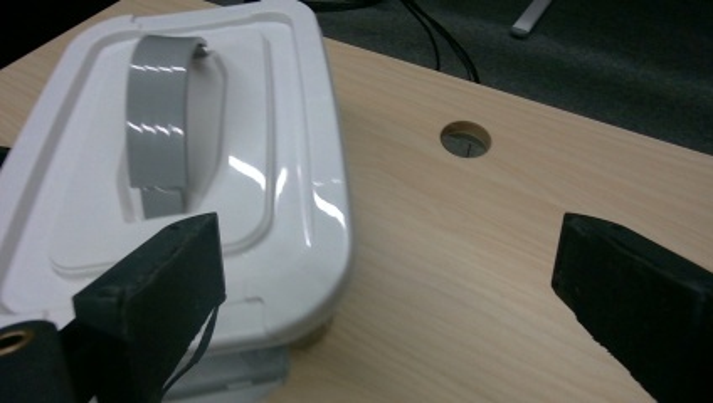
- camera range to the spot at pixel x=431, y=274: 28 cm
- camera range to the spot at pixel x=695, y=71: 135 cm
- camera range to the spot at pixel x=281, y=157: 19 cm
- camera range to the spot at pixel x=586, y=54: 142 cm
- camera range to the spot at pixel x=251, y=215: 17 cm
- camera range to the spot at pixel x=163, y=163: 17 cm
